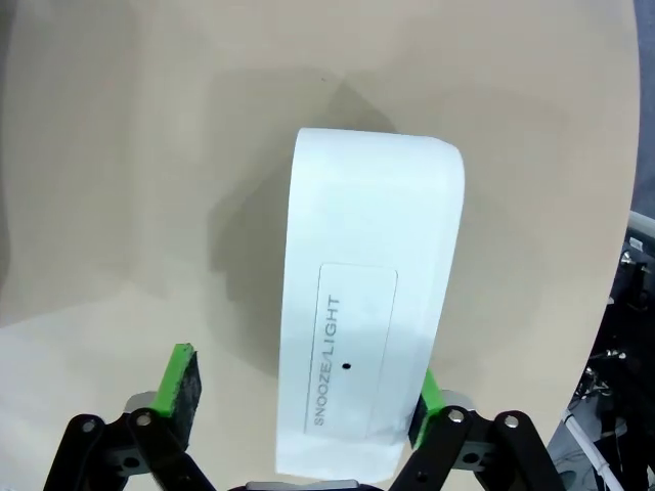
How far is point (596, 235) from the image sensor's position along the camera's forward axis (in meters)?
0.167

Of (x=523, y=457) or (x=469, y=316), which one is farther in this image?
(x=469, y=316)

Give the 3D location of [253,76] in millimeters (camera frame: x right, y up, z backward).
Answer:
(-31, 74, -140)

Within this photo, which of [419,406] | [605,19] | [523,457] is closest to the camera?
[523,457]

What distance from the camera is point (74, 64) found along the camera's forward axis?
0.132 meters

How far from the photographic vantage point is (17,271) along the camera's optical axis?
163 mm

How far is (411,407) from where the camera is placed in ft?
0.329

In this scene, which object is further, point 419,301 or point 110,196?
point 110,196

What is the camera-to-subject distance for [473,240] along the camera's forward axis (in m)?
0.166

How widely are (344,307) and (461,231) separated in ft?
0.321

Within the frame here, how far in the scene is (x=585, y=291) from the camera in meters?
0.177

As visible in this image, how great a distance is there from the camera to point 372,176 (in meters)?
0.084

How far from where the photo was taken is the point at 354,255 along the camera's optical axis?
0.276ft

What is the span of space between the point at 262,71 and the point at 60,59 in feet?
0.352

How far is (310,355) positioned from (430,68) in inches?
4.96

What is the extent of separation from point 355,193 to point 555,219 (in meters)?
0.137

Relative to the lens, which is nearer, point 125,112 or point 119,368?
point 125,112

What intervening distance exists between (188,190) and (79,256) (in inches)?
2.89

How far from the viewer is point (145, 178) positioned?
0.497ft

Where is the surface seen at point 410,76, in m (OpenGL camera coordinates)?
(0.035, 0.075, -0.142)

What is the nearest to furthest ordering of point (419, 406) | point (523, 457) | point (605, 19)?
point (523, 457), point (419, 406), point (605, 19)

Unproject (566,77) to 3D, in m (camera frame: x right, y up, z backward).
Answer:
(0.117, 0.087, -0.141)

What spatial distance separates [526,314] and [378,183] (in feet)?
0.473
